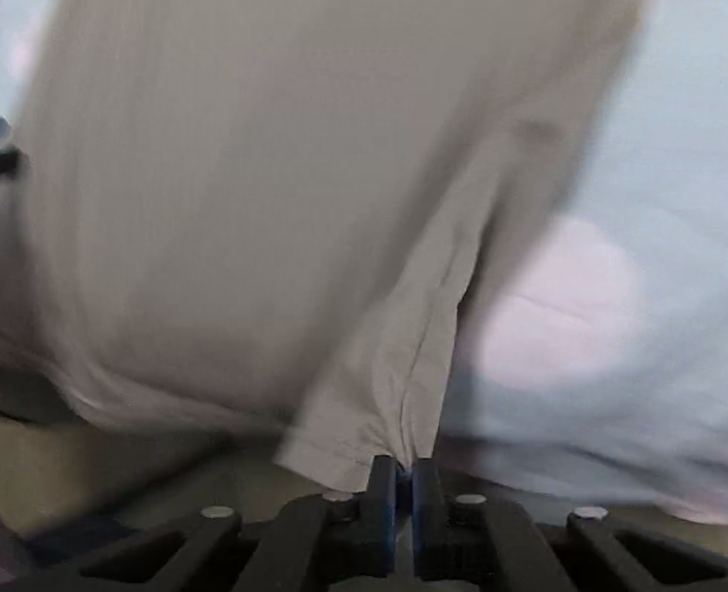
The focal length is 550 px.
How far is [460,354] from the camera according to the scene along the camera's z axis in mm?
203

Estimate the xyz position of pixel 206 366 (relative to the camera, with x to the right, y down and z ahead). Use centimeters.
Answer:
(-7.0, 3.0, 23.8)

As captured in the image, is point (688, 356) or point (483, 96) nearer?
point (688, 356)

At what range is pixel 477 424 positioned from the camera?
20.3 centimetres

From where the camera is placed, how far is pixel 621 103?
7.59 inches

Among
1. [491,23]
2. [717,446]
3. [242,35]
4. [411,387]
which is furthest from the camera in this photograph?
[242,35]

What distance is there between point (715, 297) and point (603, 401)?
0.059 m

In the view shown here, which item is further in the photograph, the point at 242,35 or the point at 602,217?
the point at 242,35

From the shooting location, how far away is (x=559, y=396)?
0.194 meters

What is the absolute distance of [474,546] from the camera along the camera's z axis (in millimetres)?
82

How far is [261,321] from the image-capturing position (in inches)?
8.83

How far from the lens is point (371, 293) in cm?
21.2

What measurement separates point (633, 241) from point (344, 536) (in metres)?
0.158

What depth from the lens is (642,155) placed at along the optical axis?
0.622 feet

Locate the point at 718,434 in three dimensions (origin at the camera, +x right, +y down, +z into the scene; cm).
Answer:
(13.7, 5.2, 17.8)

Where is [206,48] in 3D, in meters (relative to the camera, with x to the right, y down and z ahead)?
(-0.077, -0.119, 0.241)

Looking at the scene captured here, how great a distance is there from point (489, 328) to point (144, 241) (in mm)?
155

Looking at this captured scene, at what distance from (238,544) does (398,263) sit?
0.474ft

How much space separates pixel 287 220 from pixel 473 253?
0.249 feet

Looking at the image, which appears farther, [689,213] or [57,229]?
[57,229]

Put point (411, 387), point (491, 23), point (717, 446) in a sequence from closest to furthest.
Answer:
point (411, 387), point (717, 446), point (491, 23)

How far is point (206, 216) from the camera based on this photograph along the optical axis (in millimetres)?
230

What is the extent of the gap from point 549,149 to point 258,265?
12.3 centimetres
